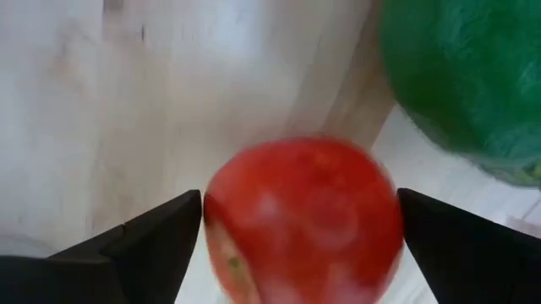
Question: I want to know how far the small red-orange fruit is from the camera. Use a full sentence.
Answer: The small red-orange fruit has a depth from the camera of 8.2 cm.

